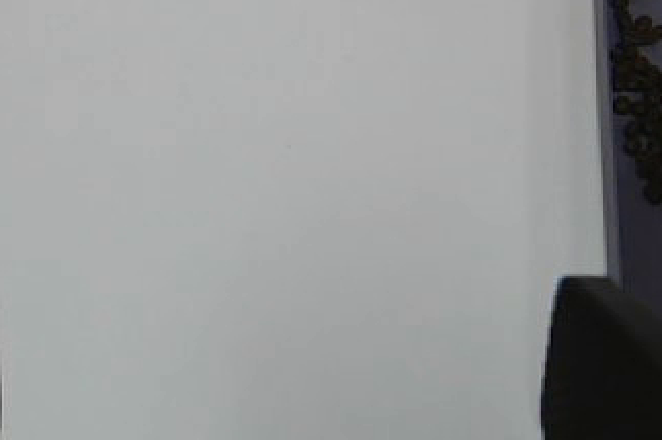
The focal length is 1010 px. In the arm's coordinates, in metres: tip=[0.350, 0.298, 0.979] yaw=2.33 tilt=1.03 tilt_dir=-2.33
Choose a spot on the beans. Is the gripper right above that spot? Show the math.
Beans: at (648, 93)
Going straight down, the gripper lands: below the image
Offset right in the image ≈ 0.163 m
Offset up in the image ≈ 0.241 m
Image right, in the arm's axes = (cos(yaw), sin(yaw)) = (cos(2.33), sin(2.33)) = (-0.688, 0.725)
Image up, in the arm's axes = (-sin(yaw), cos(yaw)) = (-0.725, -0.688)
Move = offset right × image right + offset up × image up = 0.163 × (-0.688, 0.725) + 0.241 × (-0.725, -0.688) = (-0.287, -0.048) m
Target = tip + move = (0.350, 0.298) + (-0.287, -0.048) = (0.063, 0.250) m
Distance to move = √((-0.287)² + (-0.048)²) = 0.291 m
Lined up (within 0.02 m)? 0.291 ≥ 0.02, so no
